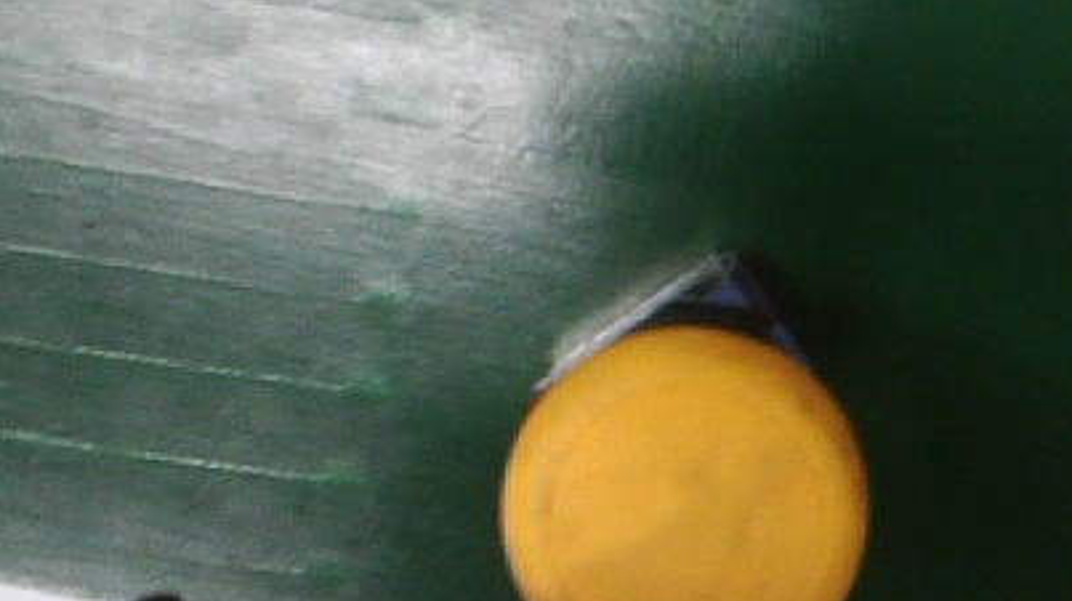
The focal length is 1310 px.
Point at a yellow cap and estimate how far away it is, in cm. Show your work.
Position in the image: (687, 506)
Edge pixels: (523, 597), (834, 397)
Size in the image = sqrt((834 - 523)^2 + (597 - 397)^2) = 370 px
Real size: about 3.8 cm
Distance = focal length * real size / size in the image = 1310 * 3.8 / 370 = 13.5 cm
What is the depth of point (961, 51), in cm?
20.1
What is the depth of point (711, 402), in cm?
13.0
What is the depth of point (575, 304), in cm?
20.7
